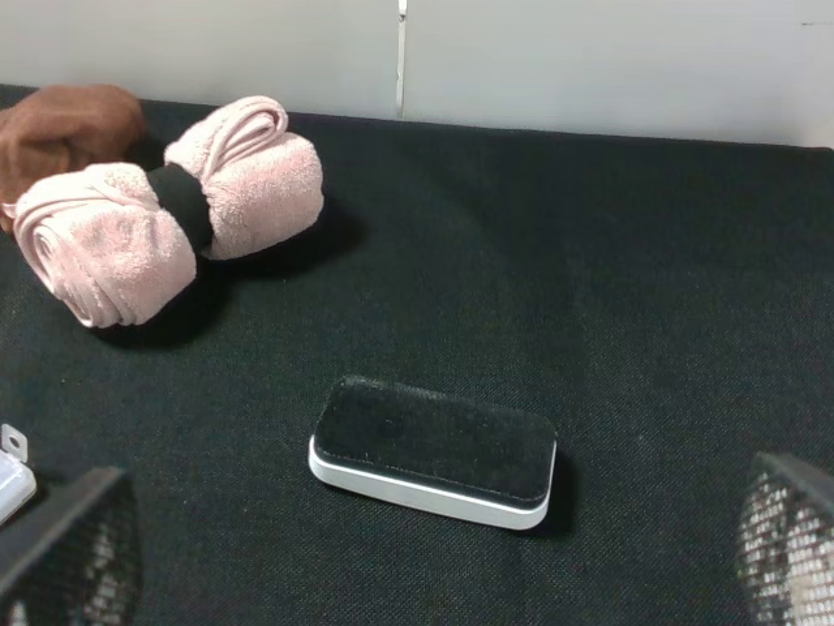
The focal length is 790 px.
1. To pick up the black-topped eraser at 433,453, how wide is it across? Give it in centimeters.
Around 6.2 cm, I'd say.
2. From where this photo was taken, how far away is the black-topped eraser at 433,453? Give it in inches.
It's 16.2 in away.
